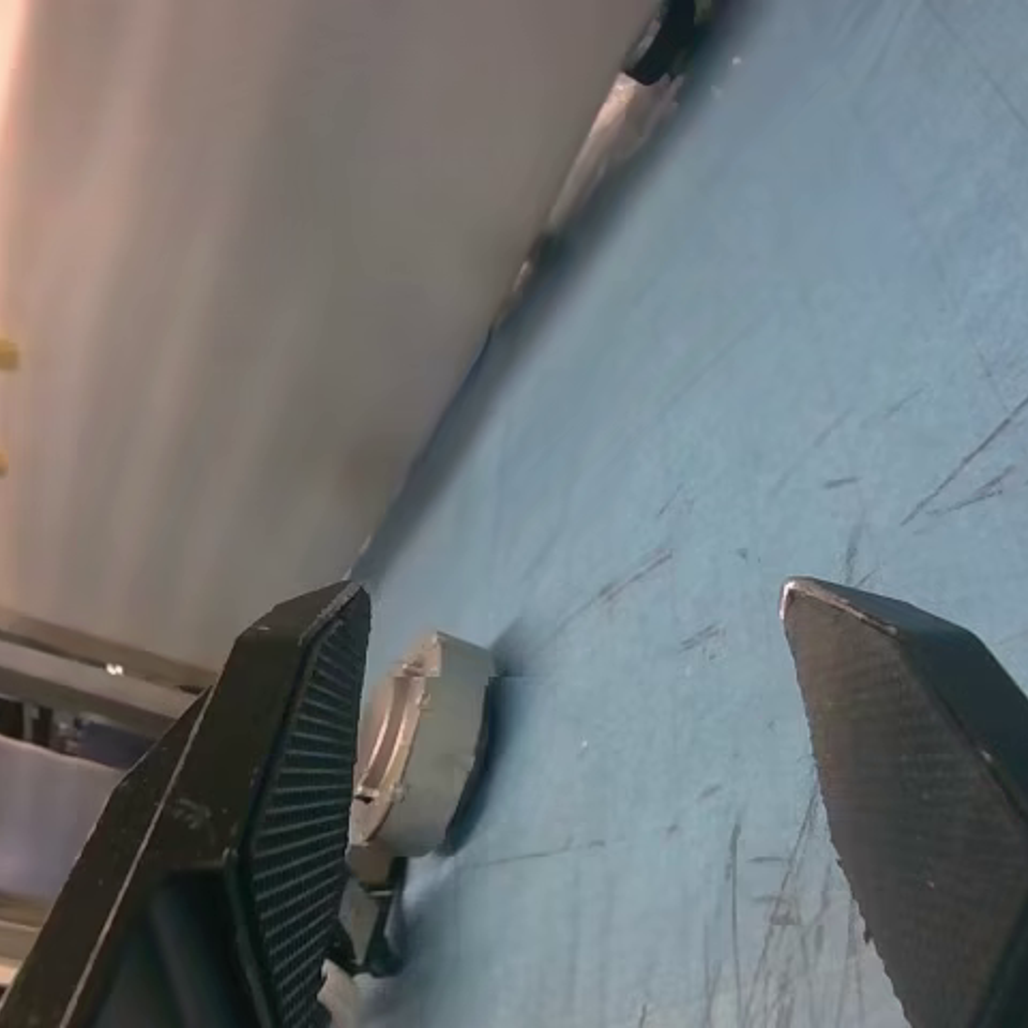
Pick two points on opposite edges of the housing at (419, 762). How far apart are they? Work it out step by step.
Physical span: about 9.8 cm
Endpoints: (405, 857), (439, 633)
Span in pixels = sqrt((439 - 405)^2 + (857 - 633)^2) = 227 px
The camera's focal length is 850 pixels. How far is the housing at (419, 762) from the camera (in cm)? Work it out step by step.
Distance = focal length * physical span / span in pixels = 850 * 9.8 / 227 = 36.7 cm
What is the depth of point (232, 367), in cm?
74.4
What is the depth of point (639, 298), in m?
0.39
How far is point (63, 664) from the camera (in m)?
1.05
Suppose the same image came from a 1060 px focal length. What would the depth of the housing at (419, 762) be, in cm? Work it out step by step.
Distance = focal length * physical span / span in pixels = 1060 * 9.8 / 227 = 45.8 cm
